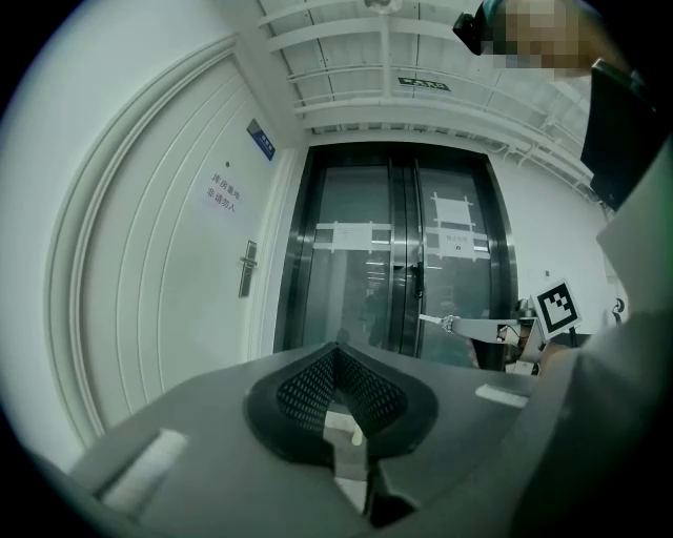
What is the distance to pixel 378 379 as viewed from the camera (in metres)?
0.067

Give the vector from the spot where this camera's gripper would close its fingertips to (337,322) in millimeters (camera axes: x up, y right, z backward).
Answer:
(-383, 4, -1069)

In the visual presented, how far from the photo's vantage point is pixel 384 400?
0.198 feet

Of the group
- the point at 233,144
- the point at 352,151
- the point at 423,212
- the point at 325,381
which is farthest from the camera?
the point at 352,151

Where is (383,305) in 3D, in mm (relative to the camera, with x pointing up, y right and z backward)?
(-296, 357, -1134)

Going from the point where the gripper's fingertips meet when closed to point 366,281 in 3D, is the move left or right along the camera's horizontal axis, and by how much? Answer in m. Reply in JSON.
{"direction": "right", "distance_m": 0.229}

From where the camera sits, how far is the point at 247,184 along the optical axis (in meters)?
0.764

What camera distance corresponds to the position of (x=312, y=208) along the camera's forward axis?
1.385m

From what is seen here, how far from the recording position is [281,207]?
3.449ft

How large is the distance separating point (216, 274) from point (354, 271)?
919mm

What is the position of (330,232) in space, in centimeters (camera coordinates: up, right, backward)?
(28.1, -4.1, -132.1)

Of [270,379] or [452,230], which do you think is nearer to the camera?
[270,379]

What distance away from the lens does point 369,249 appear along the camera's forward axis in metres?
1.228

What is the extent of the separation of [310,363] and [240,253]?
0.880 meters

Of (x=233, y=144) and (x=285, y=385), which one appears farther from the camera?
(x=233, y=144)

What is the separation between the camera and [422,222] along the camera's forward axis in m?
1.083

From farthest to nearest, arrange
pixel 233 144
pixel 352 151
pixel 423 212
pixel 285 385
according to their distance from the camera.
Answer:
pixel 352 151 → pixel 423 212 → pixel 233 144 → pixel 285 385

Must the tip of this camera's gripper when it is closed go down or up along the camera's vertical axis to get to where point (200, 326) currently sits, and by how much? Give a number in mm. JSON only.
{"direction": "down", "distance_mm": 216}

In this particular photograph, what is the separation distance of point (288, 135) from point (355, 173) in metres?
0.701

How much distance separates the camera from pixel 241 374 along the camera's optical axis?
6.1 centimetres

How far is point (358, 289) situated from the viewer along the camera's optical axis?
119.3cm

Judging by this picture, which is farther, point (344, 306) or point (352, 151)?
point (352, 151)

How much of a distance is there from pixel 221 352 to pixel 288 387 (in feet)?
2.997

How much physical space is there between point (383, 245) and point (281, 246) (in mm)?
782

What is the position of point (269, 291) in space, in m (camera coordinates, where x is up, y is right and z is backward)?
(-0.176, -0.446, -1.020)

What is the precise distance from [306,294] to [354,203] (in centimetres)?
88.9

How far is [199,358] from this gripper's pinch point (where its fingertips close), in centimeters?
83.2
